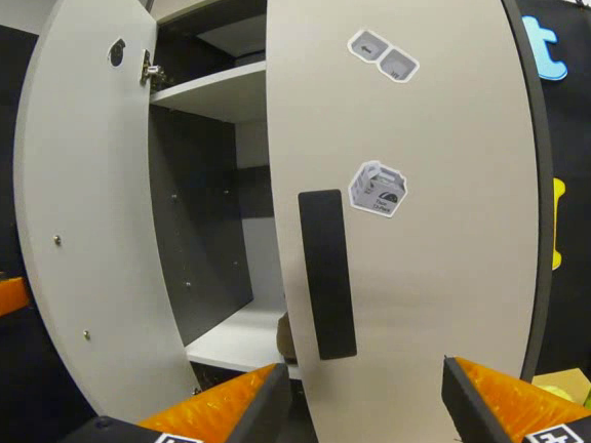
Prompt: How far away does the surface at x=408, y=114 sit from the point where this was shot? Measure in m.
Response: Around 0.281 m.

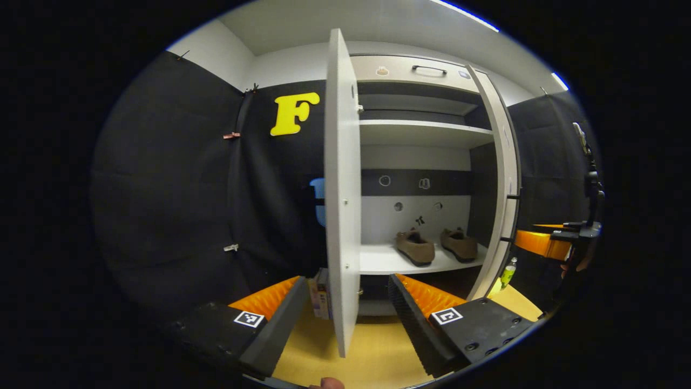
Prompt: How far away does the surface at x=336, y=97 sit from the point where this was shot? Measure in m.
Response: Around 0.157 m.

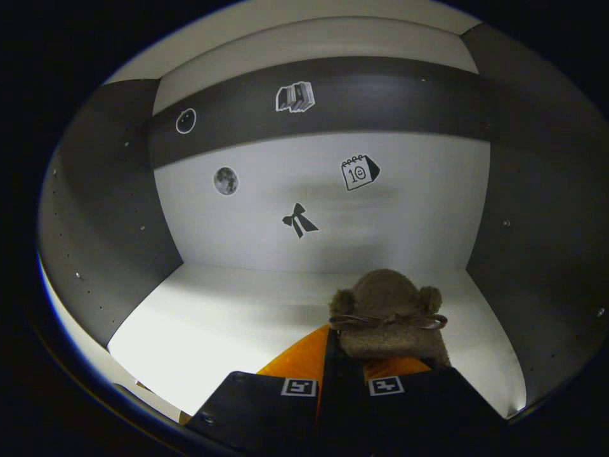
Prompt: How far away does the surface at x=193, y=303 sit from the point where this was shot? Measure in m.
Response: Around 0.244 m.

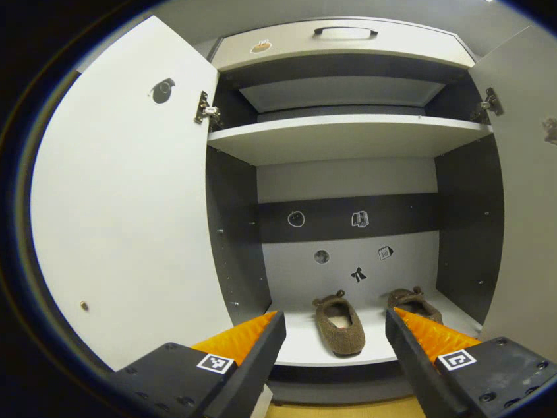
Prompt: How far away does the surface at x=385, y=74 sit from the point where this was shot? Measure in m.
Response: Around 0.300 m.

